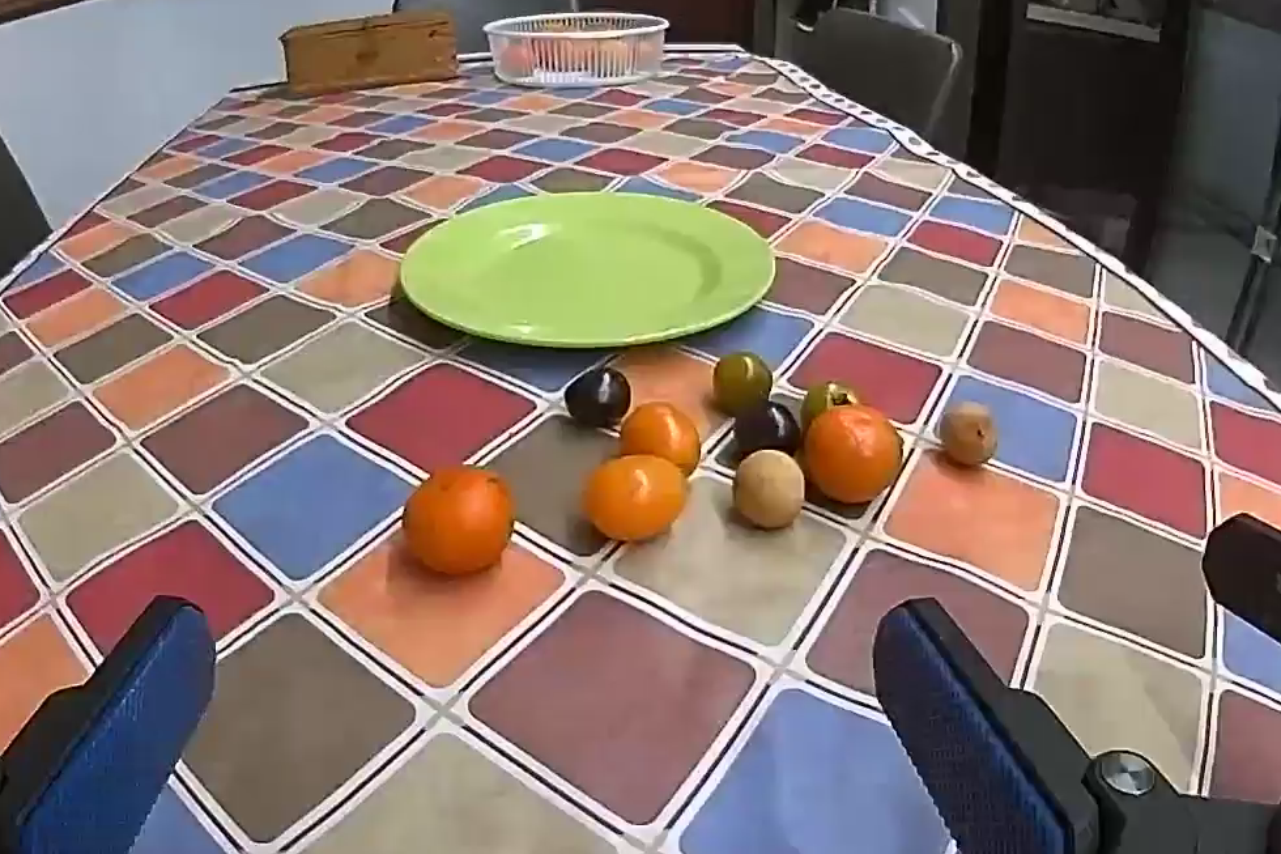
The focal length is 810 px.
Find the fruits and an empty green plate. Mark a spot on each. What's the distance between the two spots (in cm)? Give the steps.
Fruits: at (656, 446), depth ≈ 30.7 cm
Empty green plate: at (587, 267), depth ≈ 49.3 cm
Offset in the image plane ≈ 9.5 cm
Depth offset = 49.3 − 30.7 = 18.6 cm
Straight-line distance = √(offset in the image plane² + depth offset²) = √(9.5² + 18.6²) = 20.9 cm
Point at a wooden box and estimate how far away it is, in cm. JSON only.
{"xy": [373, 49], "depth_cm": 107.6}
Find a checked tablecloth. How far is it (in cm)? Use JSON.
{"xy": [579, 819], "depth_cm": 19.7}
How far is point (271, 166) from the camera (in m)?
0.767
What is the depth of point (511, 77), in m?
1.050
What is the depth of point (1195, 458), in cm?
30.2
